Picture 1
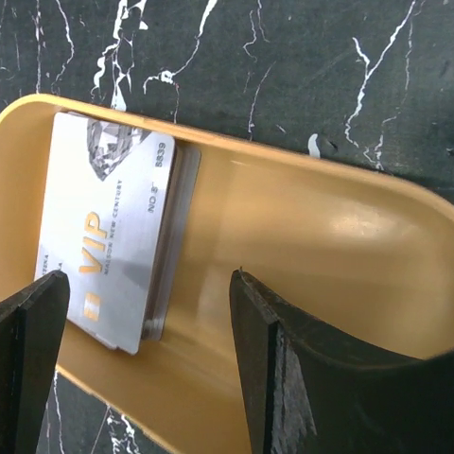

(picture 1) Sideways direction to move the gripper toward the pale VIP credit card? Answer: left
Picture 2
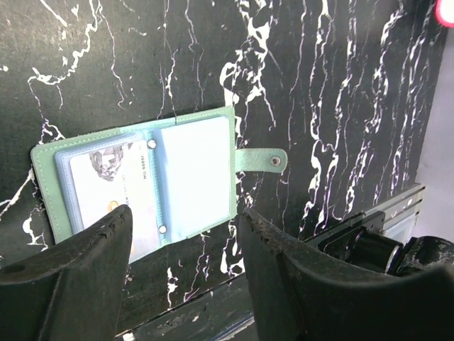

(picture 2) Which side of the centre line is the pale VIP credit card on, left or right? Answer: left
